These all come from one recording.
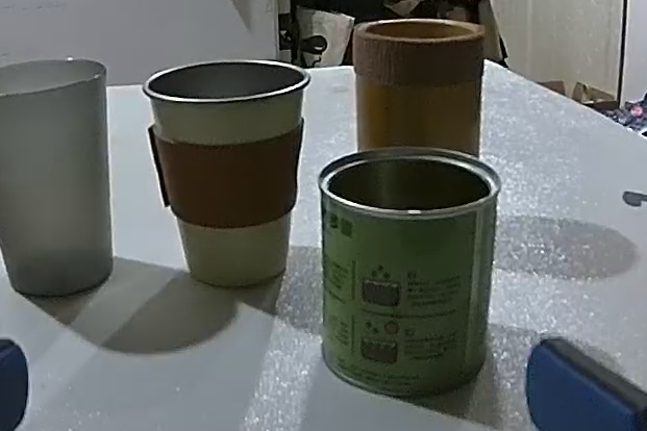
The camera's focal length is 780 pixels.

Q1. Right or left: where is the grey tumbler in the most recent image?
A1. left

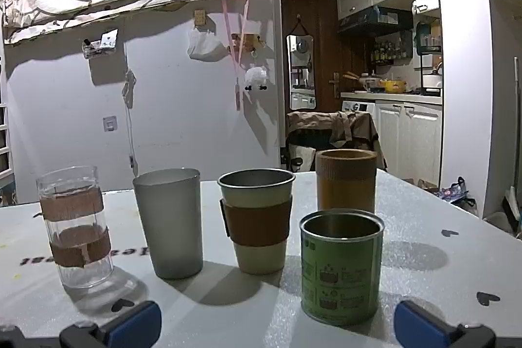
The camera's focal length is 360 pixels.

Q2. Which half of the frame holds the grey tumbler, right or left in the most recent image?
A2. left

